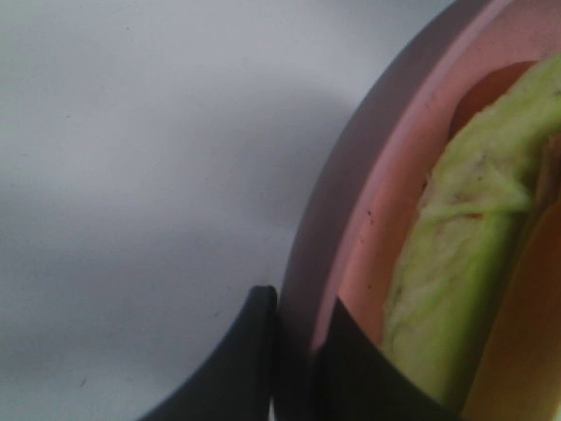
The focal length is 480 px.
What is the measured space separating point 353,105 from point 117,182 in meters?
0.16

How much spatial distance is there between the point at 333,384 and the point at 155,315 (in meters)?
0.23

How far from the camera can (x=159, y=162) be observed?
0.843ft

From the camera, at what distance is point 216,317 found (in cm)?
30.6

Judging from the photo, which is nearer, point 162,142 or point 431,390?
point 431,390

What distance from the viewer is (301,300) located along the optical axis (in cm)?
8.9

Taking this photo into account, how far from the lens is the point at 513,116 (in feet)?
0.37

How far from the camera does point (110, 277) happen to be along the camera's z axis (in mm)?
262

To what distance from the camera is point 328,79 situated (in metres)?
0.30

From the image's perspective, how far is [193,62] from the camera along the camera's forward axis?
0.25 meters

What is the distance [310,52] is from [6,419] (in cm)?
26.2

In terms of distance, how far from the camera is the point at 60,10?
215 mm

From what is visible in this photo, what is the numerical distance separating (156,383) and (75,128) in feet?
0.53

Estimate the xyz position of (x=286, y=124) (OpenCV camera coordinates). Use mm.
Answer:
(4, -53, 291)

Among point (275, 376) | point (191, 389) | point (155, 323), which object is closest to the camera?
point (191, 389)

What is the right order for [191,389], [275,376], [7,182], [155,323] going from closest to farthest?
1. [191,389]
2. [275,376]
3. [7,182]
4. [155,323]

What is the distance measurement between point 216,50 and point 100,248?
122mm

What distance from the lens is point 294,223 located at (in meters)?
0.32

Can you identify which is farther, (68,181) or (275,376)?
(68,181)

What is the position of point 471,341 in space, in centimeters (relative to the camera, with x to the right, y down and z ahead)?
(4.4, 3.0, 11.1)

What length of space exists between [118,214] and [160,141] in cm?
4.5

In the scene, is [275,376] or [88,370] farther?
[88,370]

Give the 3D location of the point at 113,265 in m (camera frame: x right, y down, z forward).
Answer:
(-0.090, 0.030, 0.261)
